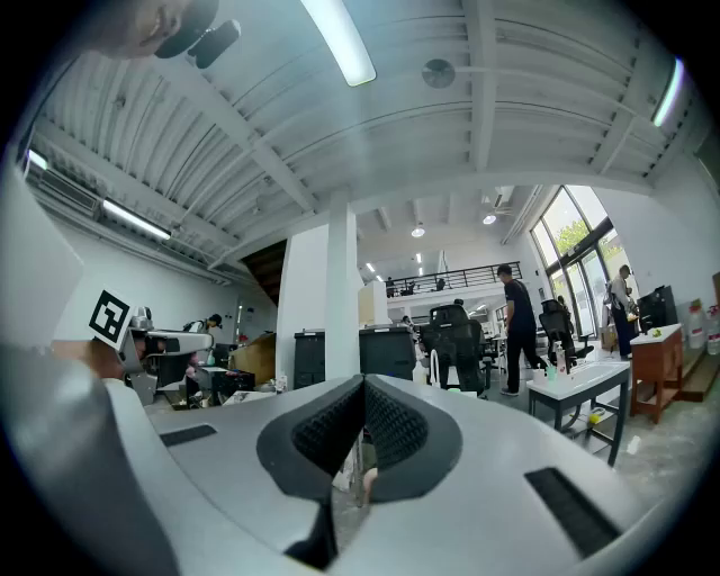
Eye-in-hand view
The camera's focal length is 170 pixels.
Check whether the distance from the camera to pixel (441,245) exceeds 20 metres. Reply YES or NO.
NO
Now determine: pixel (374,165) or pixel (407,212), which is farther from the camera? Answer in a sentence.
Of pixel (374,165) and pixel (407,212), the more distant from the viewpoint is pixel (407,212).
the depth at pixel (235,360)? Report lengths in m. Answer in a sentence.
Looking through the camera, pixel (235,360) is about 1.87 metres away.
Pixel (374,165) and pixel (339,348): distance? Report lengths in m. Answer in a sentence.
The straight-line distance between pixel (374,165) and pixel (339,348) is 1.90 metres.
